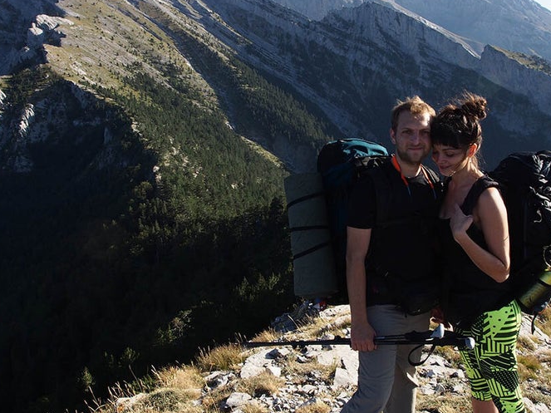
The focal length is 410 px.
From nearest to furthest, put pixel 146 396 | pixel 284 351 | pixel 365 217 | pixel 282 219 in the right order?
pixel 365 217 → pixel 146 396 → pixel 284 351 → pixel 282 219

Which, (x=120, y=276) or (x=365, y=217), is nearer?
(x=365, y=217)

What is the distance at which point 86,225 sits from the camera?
7731 cm

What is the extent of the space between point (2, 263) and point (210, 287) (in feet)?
170

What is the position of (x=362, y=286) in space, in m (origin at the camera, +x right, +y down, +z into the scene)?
(0.82, 0.73, 3.81)

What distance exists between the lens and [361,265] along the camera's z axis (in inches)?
147

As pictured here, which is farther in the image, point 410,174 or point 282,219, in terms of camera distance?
point 282,219

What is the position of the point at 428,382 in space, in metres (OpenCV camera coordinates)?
(2.68, 3.05, 7.22)

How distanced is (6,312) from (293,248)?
262 ft

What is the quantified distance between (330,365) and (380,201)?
5.15 m

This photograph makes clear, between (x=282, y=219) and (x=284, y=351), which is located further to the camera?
(x=282, y=219)

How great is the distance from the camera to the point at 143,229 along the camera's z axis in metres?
66.6

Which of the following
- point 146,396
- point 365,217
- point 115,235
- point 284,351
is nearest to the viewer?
point 365,217

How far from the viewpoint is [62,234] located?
80960 mm

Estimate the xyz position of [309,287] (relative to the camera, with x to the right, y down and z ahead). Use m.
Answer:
(0.34, 0.78, 4.03)

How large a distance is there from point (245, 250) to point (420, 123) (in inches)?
2145

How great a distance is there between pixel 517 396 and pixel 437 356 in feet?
14.6

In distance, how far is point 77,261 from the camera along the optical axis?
71545mm

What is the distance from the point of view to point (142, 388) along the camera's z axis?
8.19 m

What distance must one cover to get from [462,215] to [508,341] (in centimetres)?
140

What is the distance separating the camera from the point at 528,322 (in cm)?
1027

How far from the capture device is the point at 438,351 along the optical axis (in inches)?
328

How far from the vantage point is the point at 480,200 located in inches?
137
